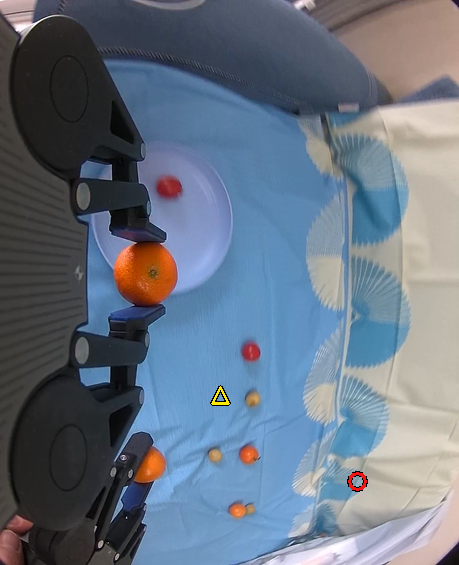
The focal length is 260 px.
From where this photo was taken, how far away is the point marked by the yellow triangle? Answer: around 39.7 cm
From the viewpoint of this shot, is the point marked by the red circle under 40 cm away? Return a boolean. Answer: false
